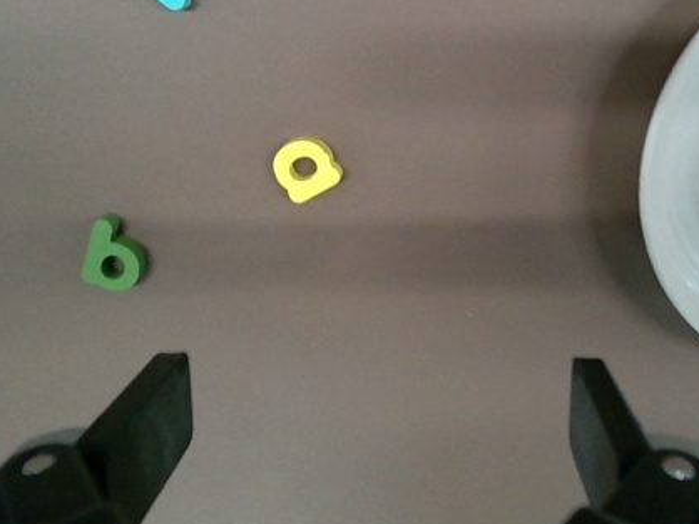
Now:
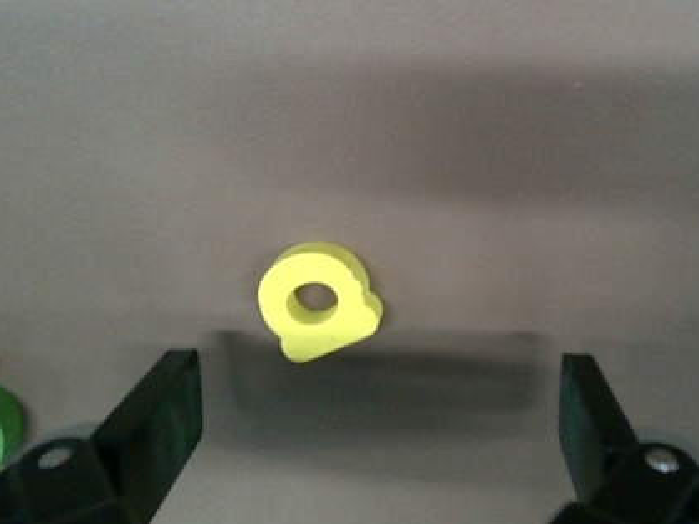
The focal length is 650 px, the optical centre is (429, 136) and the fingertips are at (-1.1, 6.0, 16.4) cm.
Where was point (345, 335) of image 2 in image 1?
[322, 186]
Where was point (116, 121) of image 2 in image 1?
[185, 80]
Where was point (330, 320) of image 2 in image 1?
[313, 178]
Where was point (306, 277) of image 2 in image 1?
[299, 154]
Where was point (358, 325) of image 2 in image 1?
[329, 180]
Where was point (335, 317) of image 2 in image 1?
[316, 176]
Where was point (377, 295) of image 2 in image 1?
[338, 162]
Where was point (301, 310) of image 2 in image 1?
[297, 174]
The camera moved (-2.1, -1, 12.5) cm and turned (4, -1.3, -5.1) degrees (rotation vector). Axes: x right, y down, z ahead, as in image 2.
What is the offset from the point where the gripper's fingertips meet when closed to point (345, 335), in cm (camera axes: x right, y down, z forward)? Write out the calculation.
Same point in image 1: (322, 186)
Lens distortion: small
Corrected for the turn = (322, 186) rotated by (-4, 1.3, 5.1) degrees = (330, 223)
Disparity in y = 223 - 335 = -112 px
Pixels from centre = 223 - 136 = 87 px
Depth = (focal length × move down - pixels from centre × move ahead) / disparity = (650 × (-1) - 87 × 12.5) / (-112) = (-650 - 1087.5) / (-112) = -1737.5 / (-112) = 15.5 cm
Right of the camera = (x - centre x) × depth / focal length = (345 - 429) × 15.5 / 650 = -2.0 cm
Down from the camera = (y - centre y) × depth / focal length = (335 - 136) × 15.5 / 650 = 4.7 cm
Offset = (right, down, depth) - fingertips = (-2.0, 4.7, 15.5) - (-1.1, 6.0, 16.4) = (-0.9, -1.3, -0.9) cm
Is that point where the fingertips would close? maybe
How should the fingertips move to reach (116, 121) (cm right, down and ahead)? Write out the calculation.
Same point in image 1: (185, 80)
Lens distortion: small
Corrected for the turn = (185, 80) rotated by (-4, 1.3, 5.1) degrees = (207, 105)
Disparity in x = 207 - 116 = 91 px
Pixels from centre = 207 - 429 = -222 px
Depth = (focal length × move right - pixels from centre × move ahead) / disparity = (650 × (-2.1) - (-222) × 12.5) / 91 = (-1365 - (-2775)) / 91 = 1410 / 91 = 15.5 cm
Right of the camera = (x - centre x) × depth / focal length = (116 - 429) × 15.5 / 650 = -7.5 cm
Down from the camera = (y - centre y) × depth / focal length = (121 - 136) × 15.5 / 650 = -0.4 cm
Offset = (right, down, depth) - fingertips = (-7.5, -0.4, 15.5) - (-1.1, 6.0, 16.4) = (-6.4, -6.4, -0.9) cm
Is that point where the fingertips would close? no
